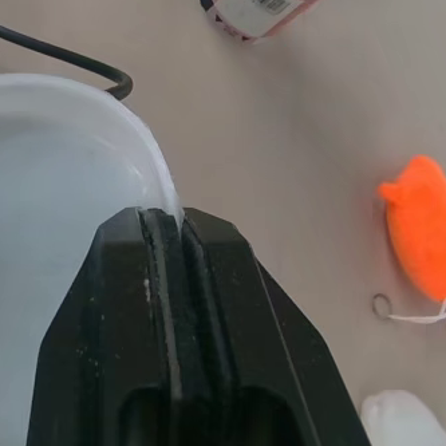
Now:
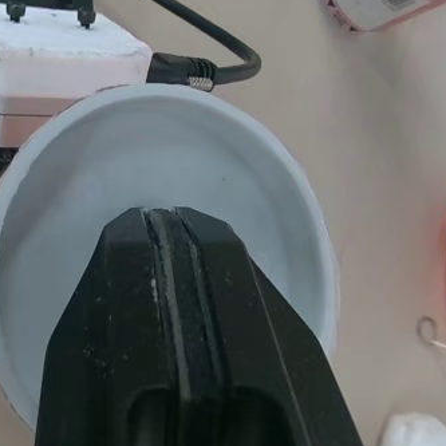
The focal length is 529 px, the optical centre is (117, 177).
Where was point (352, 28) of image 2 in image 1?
[244, 38]
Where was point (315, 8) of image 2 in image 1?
[205, 26]
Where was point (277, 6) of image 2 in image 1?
[167, 32]
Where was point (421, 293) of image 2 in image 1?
[367, 273]
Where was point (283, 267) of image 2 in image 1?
hidden
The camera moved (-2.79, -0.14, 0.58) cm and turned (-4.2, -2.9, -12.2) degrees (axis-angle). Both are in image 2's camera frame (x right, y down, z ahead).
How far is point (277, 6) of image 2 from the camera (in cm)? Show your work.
Same point in image 1: (167, 32)
Lens distortion: small
With the camera's turn undone = (167, 32) rotated by (4.2, 2.9, 12.2) degrees = (230, 6)
Parallax in x = 230 − 277 = -47 px
Pixels from centre = 230 − 117 = 113 px
Depth = (focal length × move right − pixels from centre × move ahead) ÷ parallax = (529 × (-2.79) − 113 × 0.58) ÷ (-47) = (-1475.91 − 65.54) ÷ (-47) = -1541.45 ÷ (-47) = 32.8 cm
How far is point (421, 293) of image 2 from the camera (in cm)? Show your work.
Same point in image 1: (367, 273)
Lens distortion: small
With the camera's turn undone = (367, 273) rotated by (4.2, 2.9, 12.2) degrees = (374, 289)
Parallax in x = 374 − 421 = -47 px
Pixels from centre = 374 − 117 = 257 px
Depth = (focal length × move right − pixels from centre × move ahead) ÷ parallax = (529 × (-2.79) − 257 × 0.58) ÷ (-47) = (-1475.91 − 149.06) ÷ (-47) = -1624.97 ÷ (-47) = 34.6 cm
